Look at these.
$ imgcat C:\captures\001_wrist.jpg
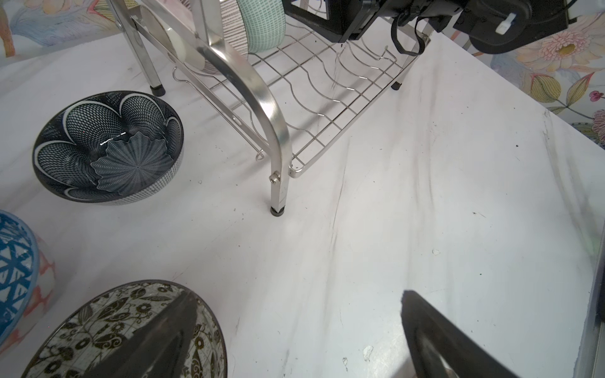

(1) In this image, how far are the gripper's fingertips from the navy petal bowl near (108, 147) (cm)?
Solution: Looks like 26cm.
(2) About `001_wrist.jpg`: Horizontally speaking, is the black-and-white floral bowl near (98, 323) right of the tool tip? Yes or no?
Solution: No
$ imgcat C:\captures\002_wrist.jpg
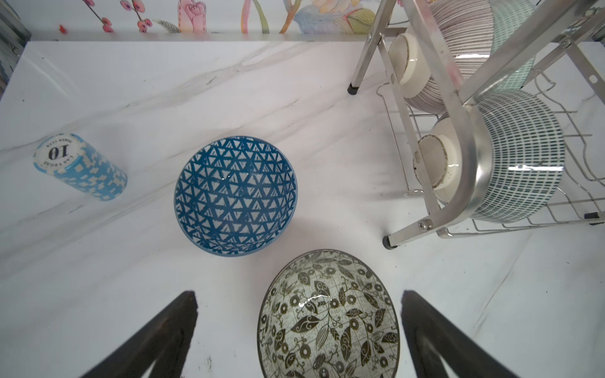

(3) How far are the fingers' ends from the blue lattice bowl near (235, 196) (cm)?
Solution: That's about 18cm.
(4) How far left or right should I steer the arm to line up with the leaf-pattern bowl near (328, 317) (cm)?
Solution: Estimate: 3cm to the right.
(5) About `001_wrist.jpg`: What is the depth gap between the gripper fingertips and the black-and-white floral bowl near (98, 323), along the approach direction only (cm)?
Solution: Around 3cm to go.
